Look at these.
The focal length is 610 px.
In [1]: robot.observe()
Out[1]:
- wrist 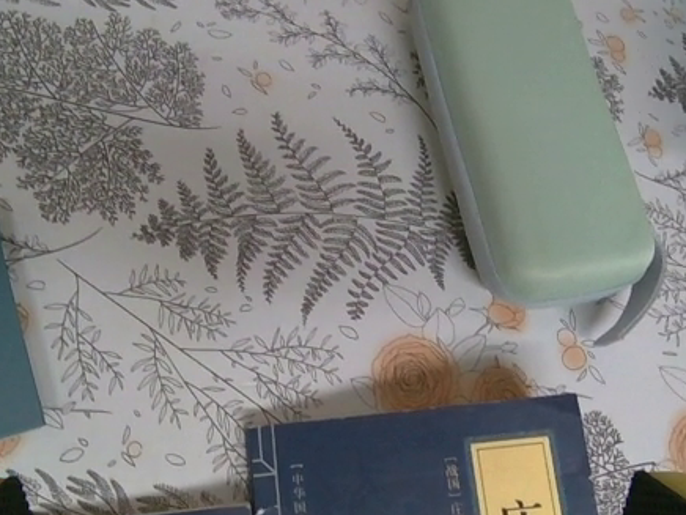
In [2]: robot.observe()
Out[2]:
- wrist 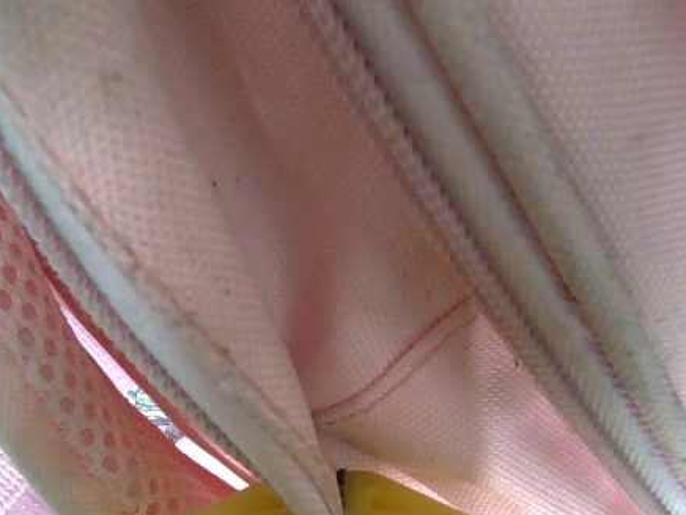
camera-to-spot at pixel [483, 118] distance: 6 cm
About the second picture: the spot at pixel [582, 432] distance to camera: 8 cm
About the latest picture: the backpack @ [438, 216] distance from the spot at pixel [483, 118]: 1 cm
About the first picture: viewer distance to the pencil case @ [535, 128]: 27 cm
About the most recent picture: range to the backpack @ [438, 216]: 7 cm
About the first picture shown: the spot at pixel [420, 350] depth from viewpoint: 28 cm
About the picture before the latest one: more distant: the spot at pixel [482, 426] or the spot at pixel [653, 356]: The spot at pixel [653, 356]
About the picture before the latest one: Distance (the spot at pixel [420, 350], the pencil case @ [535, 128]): 11 cm
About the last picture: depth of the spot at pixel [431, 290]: 8 cm
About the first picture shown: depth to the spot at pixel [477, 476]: 23 cm
